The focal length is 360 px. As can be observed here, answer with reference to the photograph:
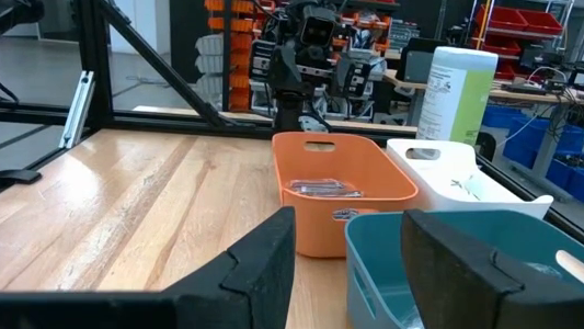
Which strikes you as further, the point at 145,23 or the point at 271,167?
the point at 145,23

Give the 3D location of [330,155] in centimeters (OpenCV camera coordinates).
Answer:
(5.8, -1.4, 52.8)

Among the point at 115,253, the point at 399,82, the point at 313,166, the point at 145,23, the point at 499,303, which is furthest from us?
the point at 145,23

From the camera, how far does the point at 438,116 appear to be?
62.1cm

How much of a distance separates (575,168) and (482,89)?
110.46 inches

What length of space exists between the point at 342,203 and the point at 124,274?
214 millimetres

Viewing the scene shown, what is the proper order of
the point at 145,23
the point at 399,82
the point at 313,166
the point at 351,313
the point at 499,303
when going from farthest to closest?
the point at 145,23, the point at 399,82, the point at 313,166, the point at 351,313, the point at 499,303

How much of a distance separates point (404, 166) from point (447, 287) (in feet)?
1.308

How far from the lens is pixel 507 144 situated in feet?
10.800

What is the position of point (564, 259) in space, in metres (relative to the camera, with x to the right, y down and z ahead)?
(0.241, 0.084, 0.298)

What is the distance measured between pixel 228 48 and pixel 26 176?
7.520 ft

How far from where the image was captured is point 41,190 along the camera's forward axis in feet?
1.543

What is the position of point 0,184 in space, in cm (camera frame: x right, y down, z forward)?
(-37.4, 2.6, 47.5)

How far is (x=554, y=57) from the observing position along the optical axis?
311.8cm

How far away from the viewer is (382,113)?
254.1cm

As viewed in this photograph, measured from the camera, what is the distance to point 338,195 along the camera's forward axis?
50.7 cm

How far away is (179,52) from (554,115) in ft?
11.870

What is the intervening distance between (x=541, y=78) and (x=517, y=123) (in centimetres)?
48.9

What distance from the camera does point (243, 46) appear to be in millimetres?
2599

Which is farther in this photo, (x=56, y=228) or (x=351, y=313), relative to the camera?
(x=56, y=228)

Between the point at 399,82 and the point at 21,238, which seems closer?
the point at 21,238

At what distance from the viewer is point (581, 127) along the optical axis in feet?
9.879

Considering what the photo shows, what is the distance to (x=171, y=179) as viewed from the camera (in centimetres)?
52.9
